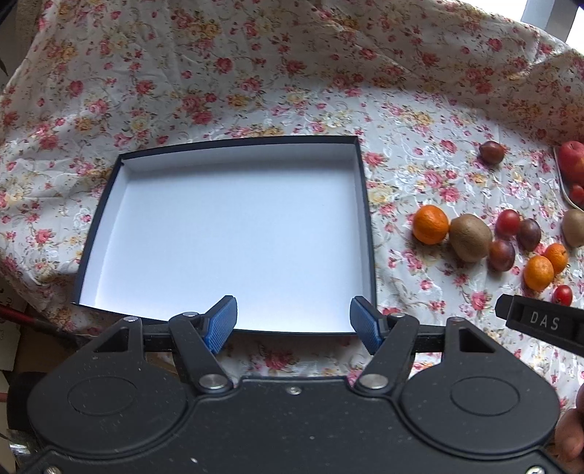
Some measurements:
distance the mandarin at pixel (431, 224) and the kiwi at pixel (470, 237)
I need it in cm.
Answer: 4.2 cm
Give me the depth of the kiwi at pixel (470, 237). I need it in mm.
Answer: 223 mm
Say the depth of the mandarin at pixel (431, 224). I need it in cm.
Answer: 24.3 cm
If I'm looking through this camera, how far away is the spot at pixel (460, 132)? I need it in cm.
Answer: 32.9 cm
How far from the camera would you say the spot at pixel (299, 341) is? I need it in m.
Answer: 0.237 m
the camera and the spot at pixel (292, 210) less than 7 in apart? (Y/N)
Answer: N
